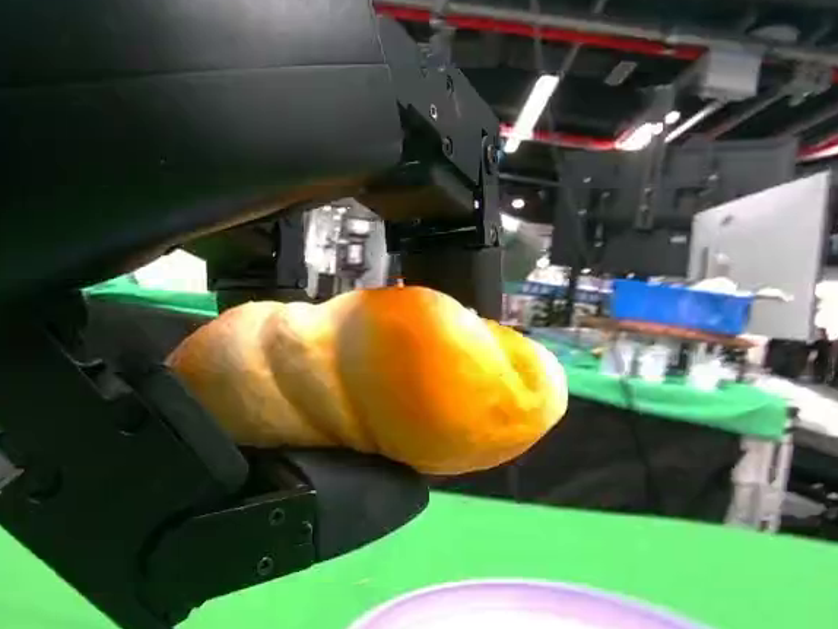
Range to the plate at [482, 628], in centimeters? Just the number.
27.1
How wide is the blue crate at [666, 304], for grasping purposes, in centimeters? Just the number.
6.7
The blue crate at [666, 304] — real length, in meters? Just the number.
0.237
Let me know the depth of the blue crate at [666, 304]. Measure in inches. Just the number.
40.1
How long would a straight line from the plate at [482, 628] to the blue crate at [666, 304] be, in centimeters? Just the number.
87.4
